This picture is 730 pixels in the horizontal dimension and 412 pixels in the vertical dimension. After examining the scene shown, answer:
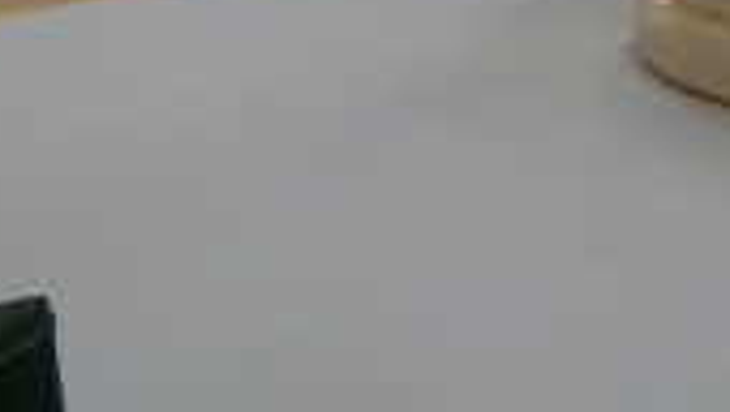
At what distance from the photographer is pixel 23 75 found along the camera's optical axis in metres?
0.362

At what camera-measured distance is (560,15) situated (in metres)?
0.449

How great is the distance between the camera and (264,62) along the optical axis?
0.386m

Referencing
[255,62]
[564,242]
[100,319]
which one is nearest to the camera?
[100,319]

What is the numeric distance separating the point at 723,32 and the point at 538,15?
103 mm

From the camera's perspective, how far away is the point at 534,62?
0.403m

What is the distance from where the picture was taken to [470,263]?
0.274 meters

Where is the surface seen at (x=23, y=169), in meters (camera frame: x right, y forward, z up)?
(-0.107, 0.305, 0.011)

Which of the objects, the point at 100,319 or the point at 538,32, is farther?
the point at 538,32

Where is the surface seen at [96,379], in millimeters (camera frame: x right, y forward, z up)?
(-64, 223, -42)

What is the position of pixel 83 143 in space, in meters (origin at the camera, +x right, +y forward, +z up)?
(-0.093, 0.321, 0.020)

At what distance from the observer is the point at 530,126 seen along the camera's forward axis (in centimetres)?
35.2

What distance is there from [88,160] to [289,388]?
0.125 metres

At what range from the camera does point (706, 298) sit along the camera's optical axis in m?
0.265

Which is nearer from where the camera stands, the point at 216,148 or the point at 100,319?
the point at 100,319

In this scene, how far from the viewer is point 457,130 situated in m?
0.344

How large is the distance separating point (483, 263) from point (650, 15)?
6.77 inches

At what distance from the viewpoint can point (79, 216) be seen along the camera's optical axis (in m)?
0.283

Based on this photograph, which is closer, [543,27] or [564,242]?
[564,242]

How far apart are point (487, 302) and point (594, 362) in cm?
3.5

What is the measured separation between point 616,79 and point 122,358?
0.246 m

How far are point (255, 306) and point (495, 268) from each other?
2.81 inches

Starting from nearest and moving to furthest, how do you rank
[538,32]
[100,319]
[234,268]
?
[100,319]
[234,268]
[538,32]
